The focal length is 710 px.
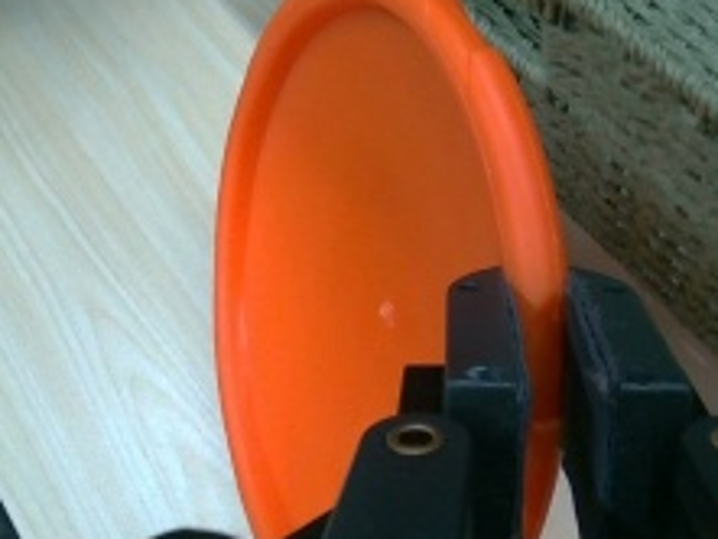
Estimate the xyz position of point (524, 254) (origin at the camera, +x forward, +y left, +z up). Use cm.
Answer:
(9.6, -2.3, 0.2)

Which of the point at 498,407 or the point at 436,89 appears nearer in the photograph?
the point at 498,407

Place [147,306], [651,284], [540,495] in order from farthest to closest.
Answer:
[147,306] > [651,284] > [540,495]

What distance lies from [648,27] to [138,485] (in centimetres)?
29.2

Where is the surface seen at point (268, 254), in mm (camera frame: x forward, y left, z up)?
(246, 29, 5)

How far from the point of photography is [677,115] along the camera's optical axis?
17.2 cm

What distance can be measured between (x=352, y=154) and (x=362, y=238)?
0.94 inches

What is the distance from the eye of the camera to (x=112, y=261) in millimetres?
337

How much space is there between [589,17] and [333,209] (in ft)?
0.295

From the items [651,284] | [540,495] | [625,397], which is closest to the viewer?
[625,397]

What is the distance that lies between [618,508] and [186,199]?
29.1cm

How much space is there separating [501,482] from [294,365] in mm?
163

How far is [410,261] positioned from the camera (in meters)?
0.184

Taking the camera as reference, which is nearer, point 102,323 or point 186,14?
point 102,323

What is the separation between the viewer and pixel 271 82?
8.66 inches

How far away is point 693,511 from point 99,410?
11.30 inches

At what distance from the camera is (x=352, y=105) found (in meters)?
0.194

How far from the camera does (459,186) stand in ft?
0.516

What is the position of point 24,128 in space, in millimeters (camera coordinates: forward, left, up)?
(382, 166, 71)

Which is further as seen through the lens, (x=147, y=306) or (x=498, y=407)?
(x=147, y=306)

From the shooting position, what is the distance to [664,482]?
0.236 feet

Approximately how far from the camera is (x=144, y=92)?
37.1cm

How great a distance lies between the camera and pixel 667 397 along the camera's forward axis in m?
0.070
